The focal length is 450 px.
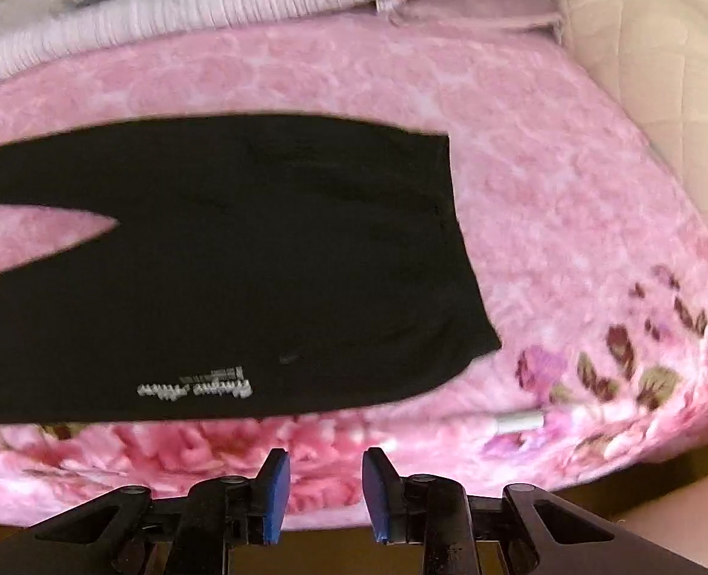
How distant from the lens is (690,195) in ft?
1.949

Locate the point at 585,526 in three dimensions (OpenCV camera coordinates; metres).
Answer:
(0.045, 0.042, 0.067)

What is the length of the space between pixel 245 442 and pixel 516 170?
0.494m

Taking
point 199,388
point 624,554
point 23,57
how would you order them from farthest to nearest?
point 23,57 > point 199,388 > point 624,554

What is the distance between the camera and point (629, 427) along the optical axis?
42.1cm

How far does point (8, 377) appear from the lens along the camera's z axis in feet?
1.156

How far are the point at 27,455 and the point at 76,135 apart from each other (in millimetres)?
494

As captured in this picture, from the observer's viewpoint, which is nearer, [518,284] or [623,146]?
[518,284]

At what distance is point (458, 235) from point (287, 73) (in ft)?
1.408

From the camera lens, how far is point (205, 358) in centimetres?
38.2

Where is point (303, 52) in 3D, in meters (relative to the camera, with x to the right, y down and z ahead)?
(-0.084, -0.436, 0.743)

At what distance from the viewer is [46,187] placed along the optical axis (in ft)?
1.696

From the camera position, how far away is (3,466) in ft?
1.080

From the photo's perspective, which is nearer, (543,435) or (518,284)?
(543,435)

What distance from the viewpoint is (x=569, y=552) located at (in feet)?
0.193

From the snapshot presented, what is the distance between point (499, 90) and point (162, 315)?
0.659 meters

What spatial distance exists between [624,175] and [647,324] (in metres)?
0.289

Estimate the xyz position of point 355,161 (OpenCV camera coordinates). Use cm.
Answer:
(0.3, -15.7, 54.2)

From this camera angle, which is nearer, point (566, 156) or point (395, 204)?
point (395, 204)

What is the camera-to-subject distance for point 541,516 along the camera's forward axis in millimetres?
76

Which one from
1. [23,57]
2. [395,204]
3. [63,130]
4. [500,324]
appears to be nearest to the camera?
[500,324]

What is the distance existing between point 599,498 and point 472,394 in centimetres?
71.3

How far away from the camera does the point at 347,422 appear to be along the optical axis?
0.370m
